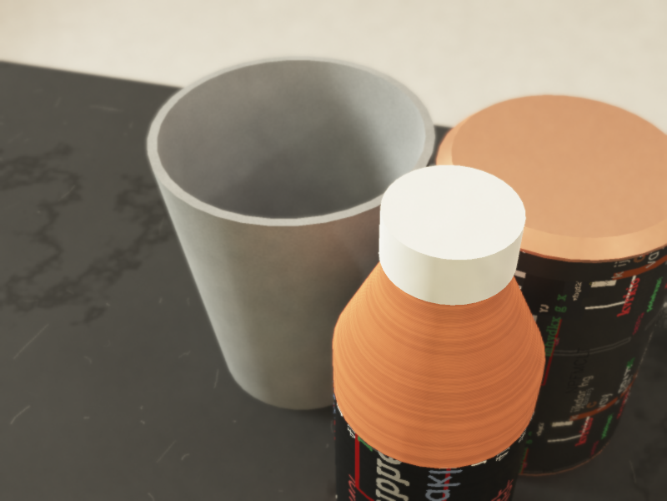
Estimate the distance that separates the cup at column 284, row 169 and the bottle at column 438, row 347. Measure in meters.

about 0.153 meters

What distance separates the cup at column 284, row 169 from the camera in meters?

about 0.318 meters

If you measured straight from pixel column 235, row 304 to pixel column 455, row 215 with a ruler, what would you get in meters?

about 0.112 meters

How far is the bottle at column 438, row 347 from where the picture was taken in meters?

about 0.180 meters

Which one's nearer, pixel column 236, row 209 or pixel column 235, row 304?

pixel column 235, row 304

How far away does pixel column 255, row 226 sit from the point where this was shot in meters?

about 0.232 meters

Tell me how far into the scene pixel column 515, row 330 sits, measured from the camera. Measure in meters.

about 0.186 meters

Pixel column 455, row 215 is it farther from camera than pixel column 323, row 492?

no

